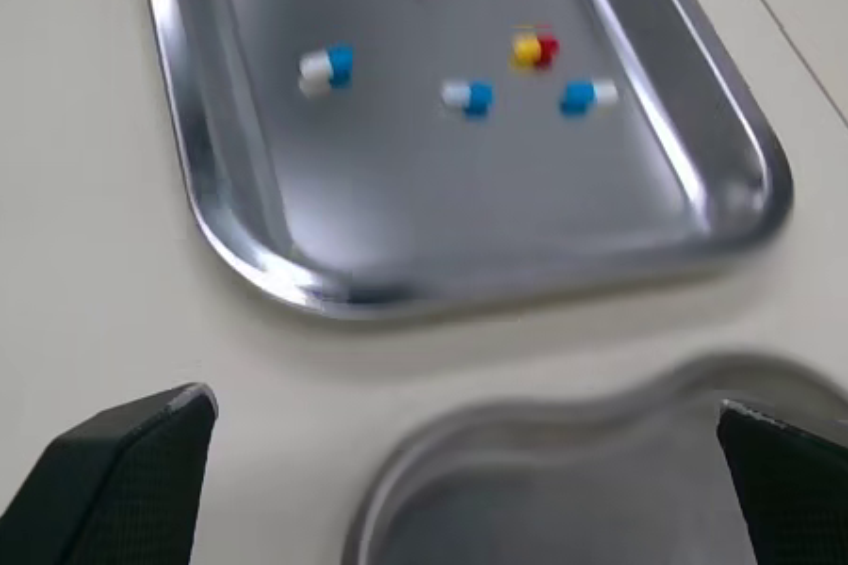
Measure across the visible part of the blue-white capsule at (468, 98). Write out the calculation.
True size ≈ 1.8 cm
Opposite edges: (441, 98), (492, 98)
Size in the image = 492 - 441 = 51 px
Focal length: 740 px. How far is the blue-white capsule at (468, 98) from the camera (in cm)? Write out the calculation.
Depth = focal length · true size / size in the image = 740 · 1.8 / 51 = 26.1 cm
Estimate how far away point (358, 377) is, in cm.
21.3
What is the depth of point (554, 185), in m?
0.263
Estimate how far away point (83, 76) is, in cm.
24.1
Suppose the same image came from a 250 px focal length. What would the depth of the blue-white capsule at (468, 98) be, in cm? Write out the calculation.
Depth = focal length · true size / size in the image = 250 · 1.8 / 51 = 8.8 cm
